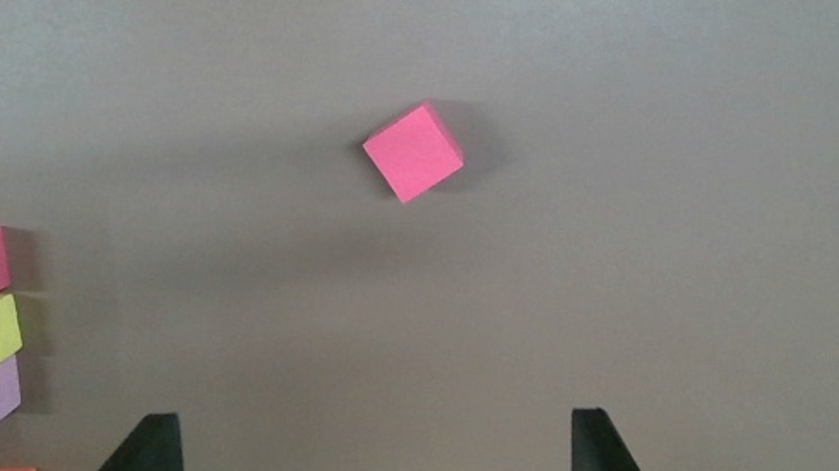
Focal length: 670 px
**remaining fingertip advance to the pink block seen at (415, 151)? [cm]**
38.4 centimetres

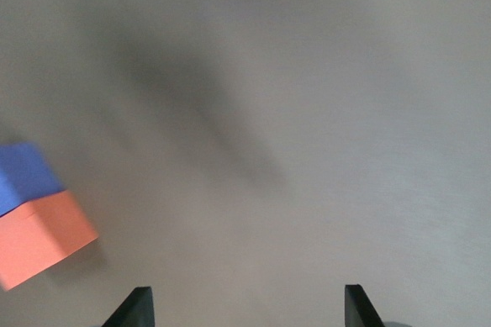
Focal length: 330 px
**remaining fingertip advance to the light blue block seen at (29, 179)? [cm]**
15.7 centimetres

